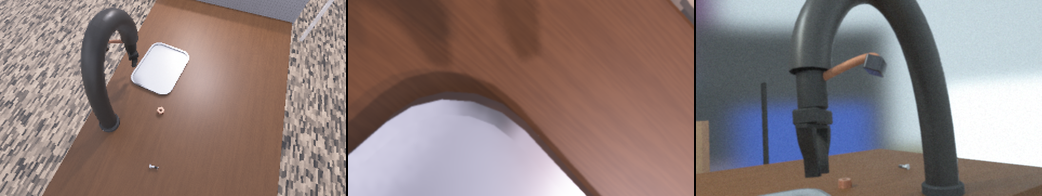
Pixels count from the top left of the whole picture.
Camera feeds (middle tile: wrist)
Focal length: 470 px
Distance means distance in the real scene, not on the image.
The segment joining the spot at pixel x=366, y=193 and the spot at pixel x=363, y=87 has a length of 0.059 metres.
The spot at pixel x=422, y=12 sits 0.235 metres from the camera.
The spot at pixel x=363, y=87 is at a depth of 0.246 metres.
